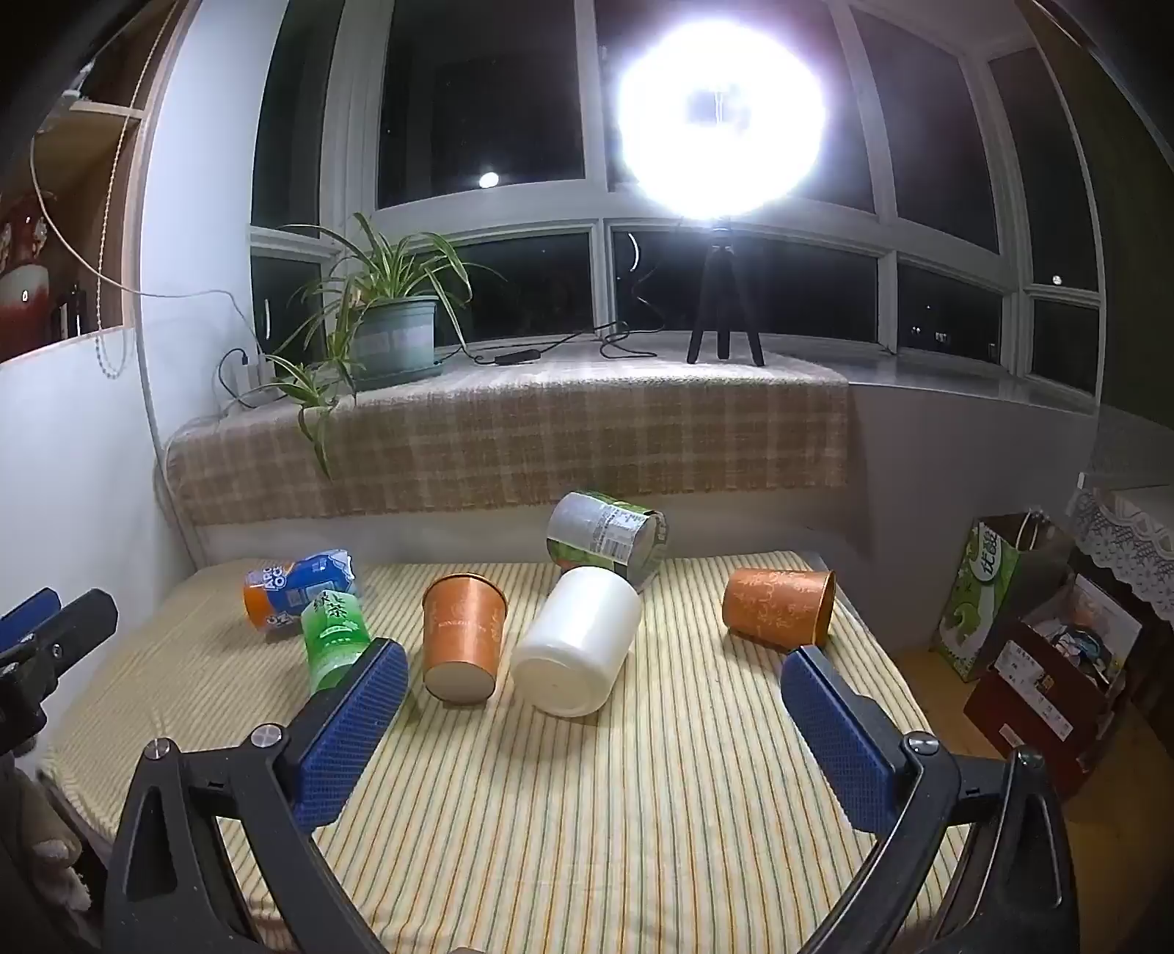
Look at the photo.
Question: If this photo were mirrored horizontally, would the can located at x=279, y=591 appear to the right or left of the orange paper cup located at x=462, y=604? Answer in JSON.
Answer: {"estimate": "right"}

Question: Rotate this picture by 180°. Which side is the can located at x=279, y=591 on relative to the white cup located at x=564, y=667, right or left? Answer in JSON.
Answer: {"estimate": "right"}

